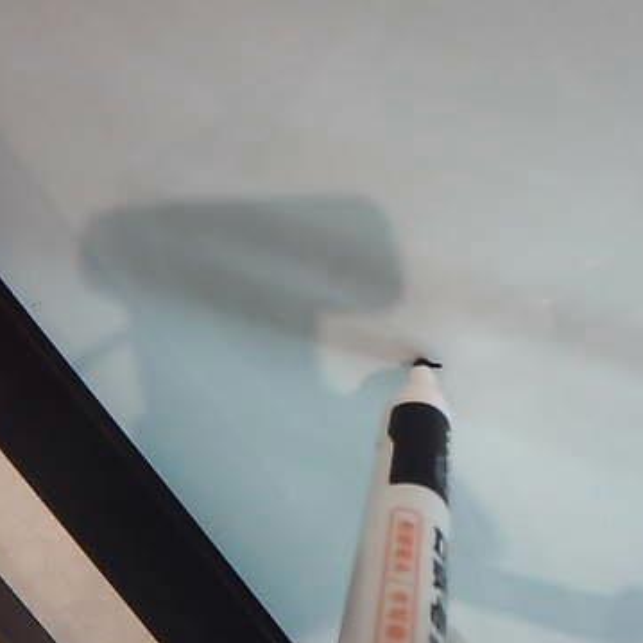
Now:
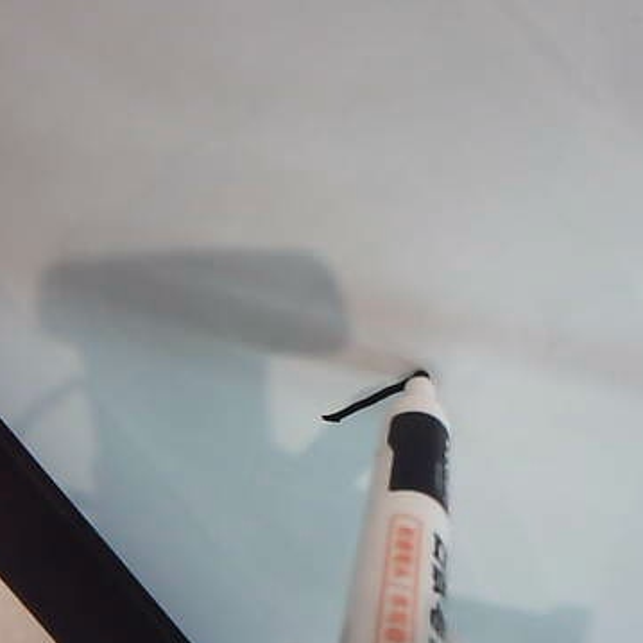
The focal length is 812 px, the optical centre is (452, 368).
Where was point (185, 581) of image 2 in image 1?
[248, 531]
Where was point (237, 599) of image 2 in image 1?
[302, 552]
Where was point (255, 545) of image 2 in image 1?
[324, 497]
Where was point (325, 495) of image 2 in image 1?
hidden
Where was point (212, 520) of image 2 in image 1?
[279, 468]
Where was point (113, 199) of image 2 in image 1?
[181, 106]
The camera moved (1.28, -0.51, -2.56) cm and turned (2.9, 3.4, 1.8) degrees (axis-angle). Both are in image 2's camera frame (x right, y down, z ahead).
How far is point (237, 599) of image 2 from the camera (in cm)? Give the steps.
In image 1: (302, 552)
Lens distortion: small
Corrected for the turn = (302, 552) rotated by (-2.9, -3.4, -1.8) degrees = (256, 604)
Disparity in x = 256 - 237 = 19 px
Pixels from centre = 256 - 452 = -196 px
Depth = (focal length * move right - pixels from centre * move ahead) / disparity = (812 * 1.28 - (-196) * (-2.56)) / 19 = (1039.36 - 501.76) / 19 = 537.6 / 19 = 28.3 cm
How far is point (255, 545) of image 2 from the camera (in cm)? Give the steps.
In image 1: (324, 497)
Lens distortion: small
Corrected for the turn = (324, 497) rotated by (-2.9, -3.4, -1.8) degrees = (277, 546)
Disparity in x = 277 - 255 = 22 px
Pixels from centre = 277 - 452 = -175 px
Depth = (focal length * move right - pixels from centre * move ahead) / disparity = (812 * 1.28 - (-175) * (-2.56)) / 22 = (1039.36 - 448) / 22 = 591.36 / 22 = 26.9 cm
